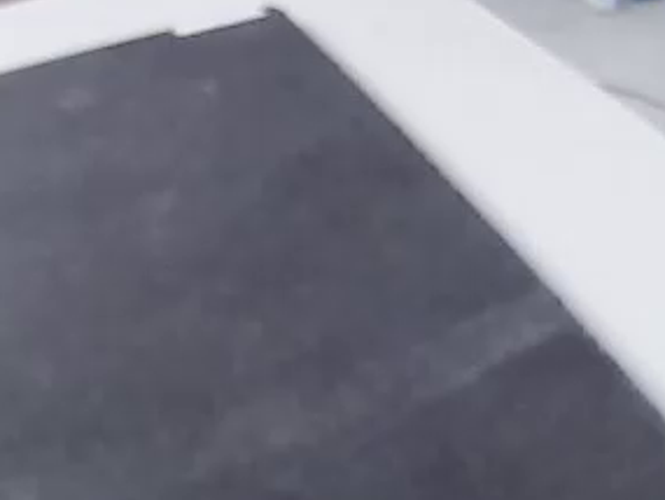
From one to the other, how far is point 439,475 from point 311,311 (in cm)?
12.6

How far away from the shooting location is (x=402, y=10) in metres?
0.89

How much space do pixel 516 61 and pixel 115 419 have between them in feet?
1.29

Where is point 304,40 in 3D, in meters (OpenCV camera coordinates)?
(-0.017, -0.139, 0.848)

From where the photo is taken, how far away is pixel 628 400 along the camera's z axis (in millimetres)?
443

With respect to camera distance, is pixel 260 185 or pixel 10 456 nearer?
pixel 10 456

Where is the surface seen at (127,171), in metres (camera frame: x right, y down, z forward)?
(-0.110, -0.043, 0.691)

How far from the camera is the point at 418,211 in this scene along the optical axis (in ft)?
1.97

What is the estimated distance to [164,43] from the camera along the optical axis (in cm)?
89.5

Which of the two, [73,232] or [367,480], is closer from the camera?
[367,480]

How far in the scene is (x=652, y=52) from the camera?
2706mm

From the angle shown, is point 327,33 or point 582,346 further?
point 327,33

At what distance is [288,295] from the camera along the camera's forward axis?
0.54 metres

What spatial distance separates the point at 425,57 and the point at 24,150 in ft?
0.83

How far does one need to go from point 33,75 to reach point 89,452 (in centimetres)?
47.5

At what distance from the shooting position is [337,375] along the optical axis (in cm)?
48.5

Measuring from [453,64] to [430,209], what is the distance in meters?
0.20

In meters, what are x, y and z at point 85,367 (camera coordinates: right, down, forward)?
(-0.100, 0.047, 0.514)

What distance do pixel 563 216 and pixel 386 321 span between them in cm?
11.4

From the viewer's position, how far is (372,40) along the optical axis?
0.84 metres

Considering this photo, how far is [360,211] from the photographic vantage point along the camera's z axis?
608mm
